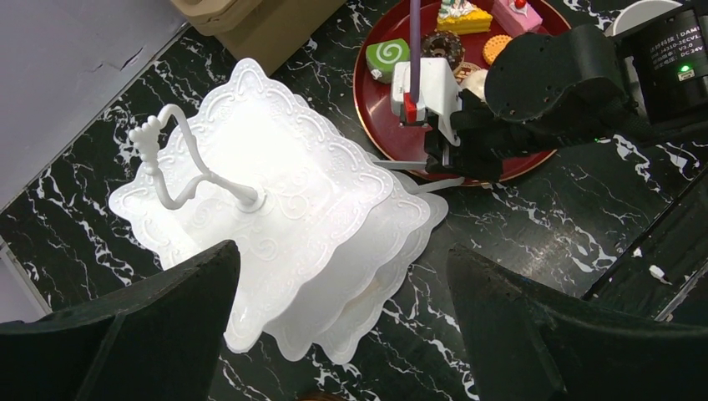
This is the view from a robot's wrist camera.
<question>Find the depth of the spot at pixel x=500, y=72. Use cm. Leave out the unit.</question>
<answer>24.6</answer>
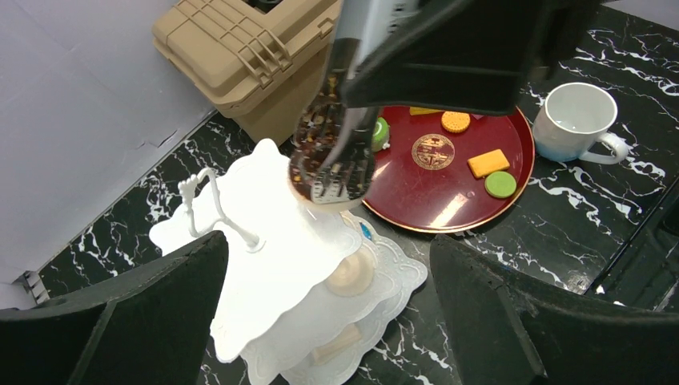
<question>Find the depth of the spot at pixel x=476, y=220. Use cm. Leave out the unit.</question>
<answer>52.4</answer>
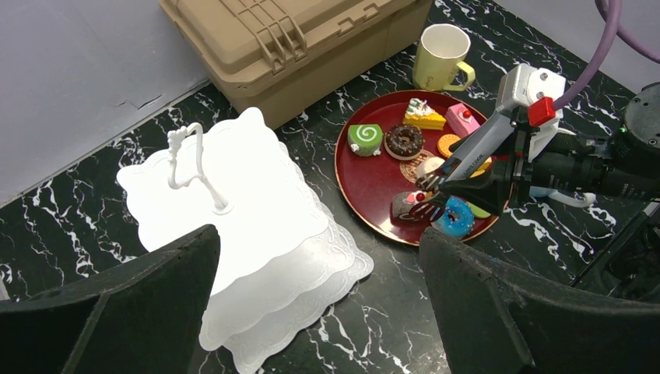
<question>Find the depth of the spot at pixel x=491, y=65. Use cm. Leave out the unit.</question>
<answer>69.0</answer>
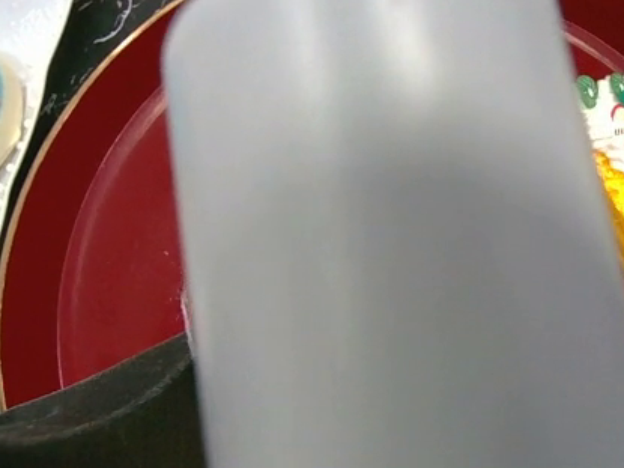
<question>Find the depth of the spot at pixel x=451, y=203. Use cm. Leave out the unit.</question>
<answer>7.4</answer>
